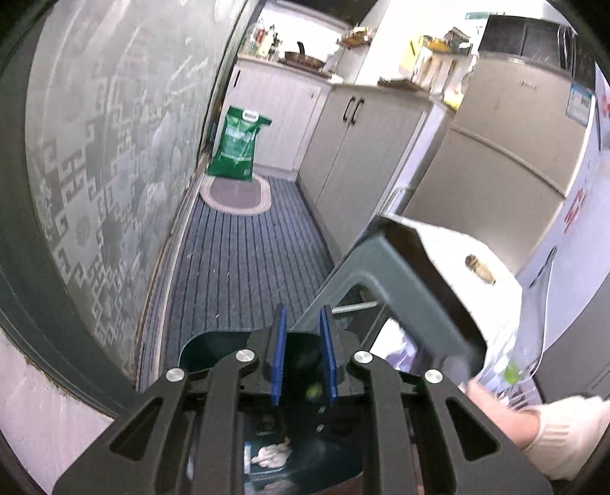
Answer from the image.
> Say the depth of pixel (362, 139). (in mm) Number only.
832
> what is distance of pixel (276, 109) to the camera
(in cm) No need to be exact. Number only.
119
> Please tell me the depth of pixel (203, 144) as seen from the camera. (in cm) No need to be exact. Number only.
116
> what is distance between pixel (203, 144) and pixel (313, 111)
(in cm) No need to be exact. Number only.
69
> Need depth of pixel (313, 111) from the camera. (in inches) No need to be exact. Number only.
49
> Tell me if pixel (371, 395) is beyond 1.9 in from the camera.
yes
